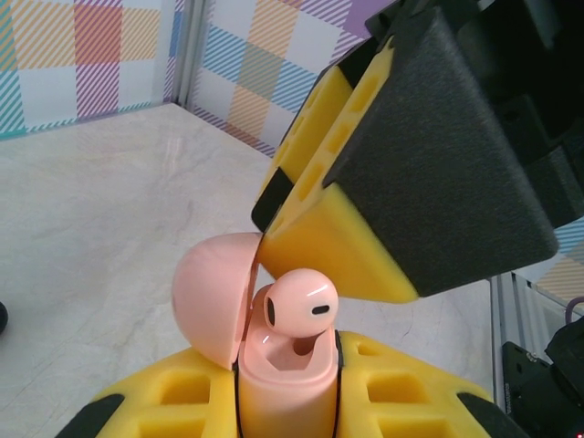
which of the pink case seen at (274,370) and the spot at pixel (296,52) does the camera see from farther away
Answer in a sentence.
Of the pink case seen at (274,370) and the spot at pixel (296,52), the camera is farther from the spot at pixel (296,52).

